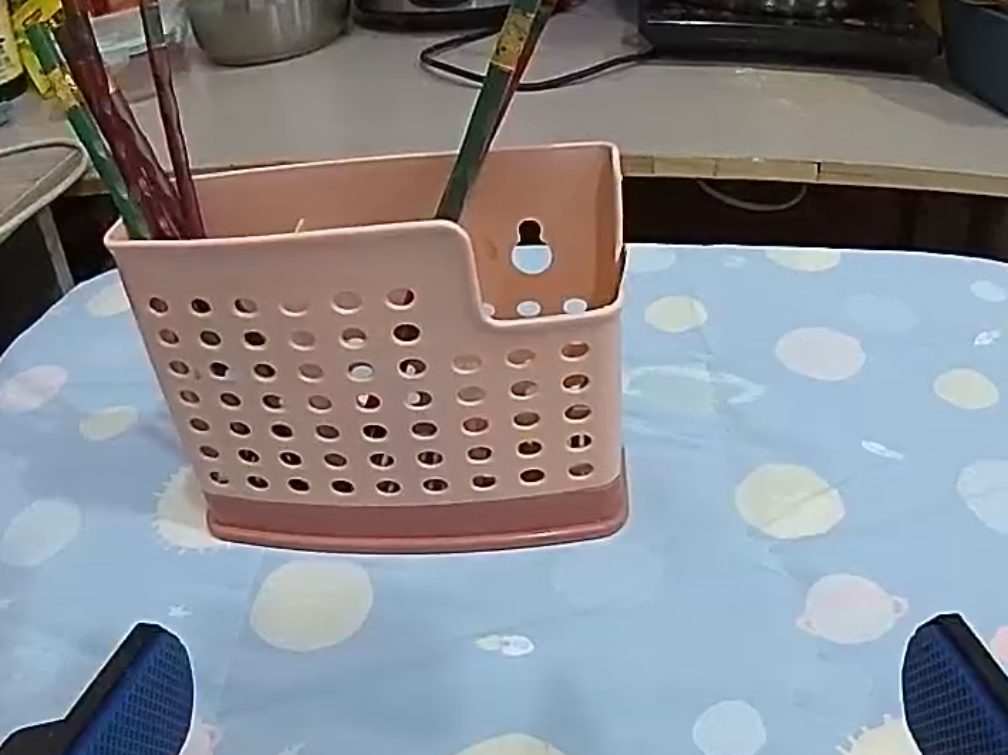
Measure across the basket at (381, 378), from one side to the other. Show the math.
Physical span: about 16.1 cm
Opposite edges: (359, 160), (384, 551)
Apparent span = sqrt((384 - 359)^2 + (551 - 160)^2) = 392 px
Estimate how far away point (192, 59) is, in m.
0.886
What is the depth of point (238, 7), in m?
0.797
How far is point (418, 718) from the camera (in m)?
0.296
